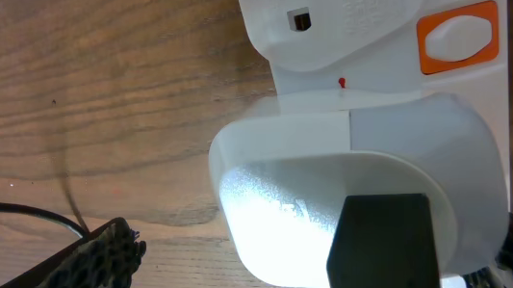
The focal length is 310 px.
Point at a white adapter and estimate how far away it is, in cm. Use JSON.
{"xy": [375, 20], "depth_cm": 7.8}
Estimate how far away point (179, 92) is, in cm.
13.8
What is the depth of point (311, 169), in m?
0.067
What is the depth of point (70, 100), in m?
0.158
